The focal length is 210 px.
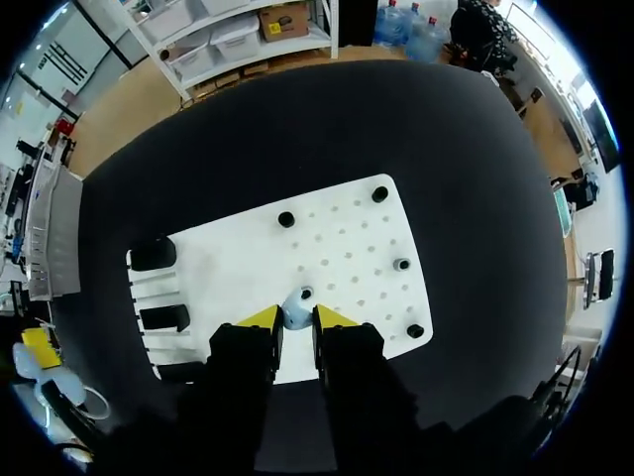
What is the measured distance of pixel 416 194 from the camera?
0.566 ft

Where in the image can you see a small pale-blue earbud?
(295, 313)

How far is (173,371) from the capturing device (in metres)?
0.136

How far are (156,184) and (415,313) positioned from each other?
30.3 centimetres

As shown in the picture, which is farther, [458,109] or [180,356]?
[458,109]

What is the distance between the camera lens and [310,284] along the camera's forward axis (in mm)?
163

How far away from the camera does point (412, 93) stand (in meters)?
0.192

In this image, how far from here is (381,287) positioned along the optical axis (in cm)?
15.8

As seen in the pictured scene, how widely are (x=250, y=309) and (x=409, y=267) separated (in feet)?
0.452

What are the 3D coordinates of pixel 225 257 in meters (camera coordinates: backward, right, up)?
(-0.171, -0.068, -0.022)

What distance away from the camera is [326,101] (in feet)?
0.646

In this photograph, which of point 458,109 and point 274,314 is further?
point 458,109

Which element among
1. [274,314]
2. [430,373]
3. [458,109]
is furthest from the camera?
[458,109]

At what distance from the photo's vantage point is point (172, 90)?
122.5 cm

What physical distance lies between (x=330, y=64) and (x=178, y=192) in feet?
0.802

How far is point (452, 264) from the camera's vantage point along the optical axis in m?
0.159

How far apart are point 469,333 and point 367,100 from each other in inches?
10.72

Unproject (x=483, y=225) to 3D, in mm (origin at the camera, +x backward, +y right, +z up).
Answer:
(-161, 189, 6)
